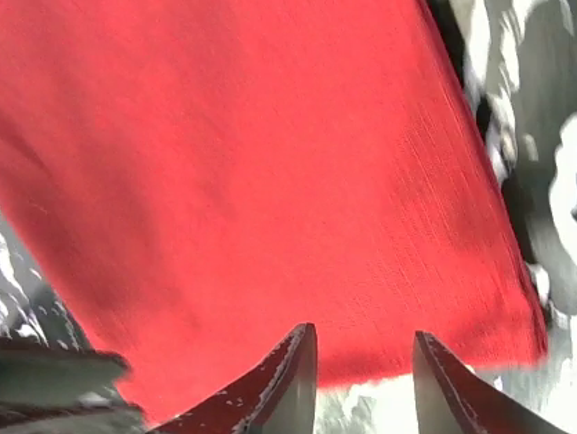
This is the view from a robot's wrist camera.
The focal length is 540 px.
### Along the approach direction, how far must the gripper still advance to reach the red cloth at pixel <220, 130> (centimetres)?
Approximately 9.4 cm.

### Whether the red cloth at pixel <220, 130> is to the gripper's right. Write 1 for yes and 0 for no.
0

